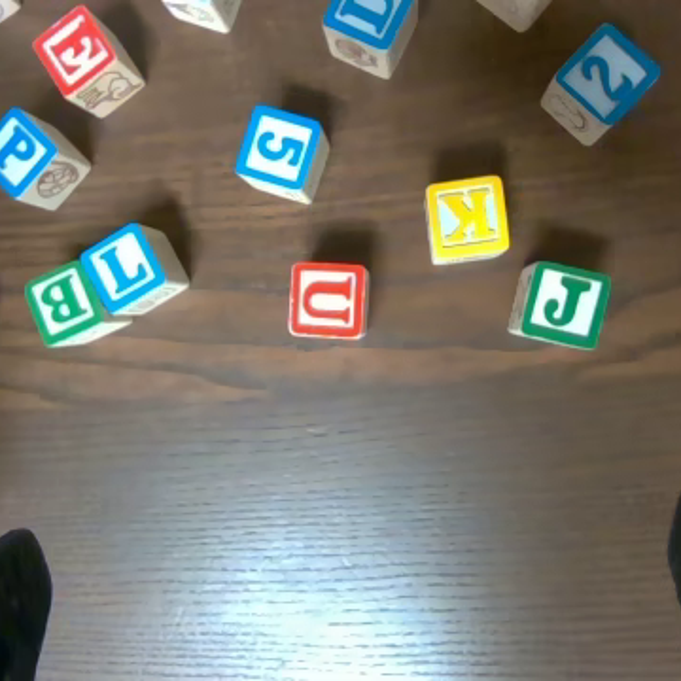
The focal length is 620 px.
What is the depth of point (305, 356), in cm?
28.5
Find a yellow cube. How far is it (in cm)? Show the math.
Pixel: (466, 201)
Opposite edges: (462, 179), (472, 260)
Apparent span = sqrt((472 - 462)^2 + (260 - 179)^2) = 82 px
True span ≈ 3.2 cm
Depth = focal length * true span / apparent span = 620 * 3.2 / 82 = 24.2 cm
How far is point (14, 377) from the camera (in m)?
0.30
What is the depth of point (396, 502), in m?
0.28
